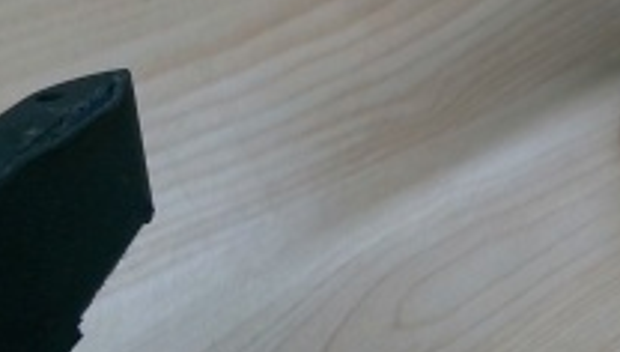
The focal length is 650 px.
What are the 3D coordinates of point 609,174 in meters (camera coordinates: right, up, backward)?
(0.098, 0.000, -0.201)

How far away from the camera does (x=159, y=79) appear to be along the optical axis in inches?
9.03

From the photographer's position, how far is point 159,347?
0.604ft

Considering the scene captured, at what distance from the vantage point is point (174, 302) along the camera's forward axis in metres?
0.190

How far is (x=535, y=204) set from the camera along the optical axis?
19.7 centimetres

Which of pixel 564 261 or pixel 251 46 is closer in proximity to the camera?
pixel 564 261

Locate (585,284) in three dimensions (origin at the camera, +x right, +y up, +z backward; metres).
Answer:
(0.081, -0.032, -0.183)

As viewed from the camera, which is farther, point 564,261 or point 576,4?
point 576,4

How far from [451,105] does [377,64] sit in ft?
0.103

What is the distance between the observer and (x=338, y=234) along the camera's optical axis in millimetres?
196

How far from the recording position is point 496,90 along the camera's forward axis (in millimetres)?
219

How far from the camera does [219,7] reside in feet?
0.808

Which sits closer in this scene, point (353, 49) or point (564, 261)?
point (564, 261)

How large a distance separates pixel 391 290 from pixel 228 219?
53 millimetres

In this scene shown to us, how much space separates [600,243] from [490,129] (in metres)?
0.051

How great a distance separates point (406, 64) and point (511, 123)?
0.043 metres

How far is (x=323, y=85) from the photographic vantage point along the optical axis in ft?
0.739

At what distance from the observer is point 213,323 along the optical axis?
0.186 metres

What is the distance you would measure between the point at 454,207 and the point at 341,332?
0.051m

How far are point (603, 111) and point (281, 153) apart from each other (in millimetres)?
112

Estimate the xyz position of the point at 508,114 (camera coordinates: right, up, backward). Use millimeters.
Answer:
(68, 21, -214)
